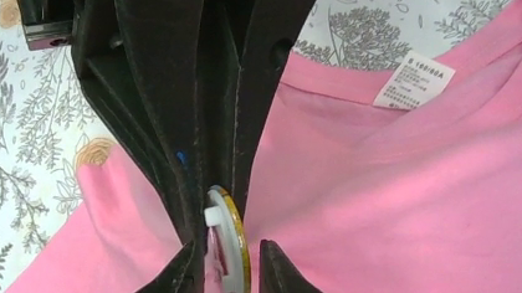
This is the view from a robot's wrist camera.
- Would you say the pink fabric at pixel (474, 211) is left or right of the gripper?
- right
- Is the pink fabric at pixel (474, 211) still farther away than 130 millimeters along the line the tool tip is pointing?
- no
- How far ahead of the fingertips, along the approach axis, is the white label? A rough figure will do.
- approximately 158 millimeters
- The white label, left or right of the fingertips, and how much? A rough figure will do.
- 113 millimeters to the right
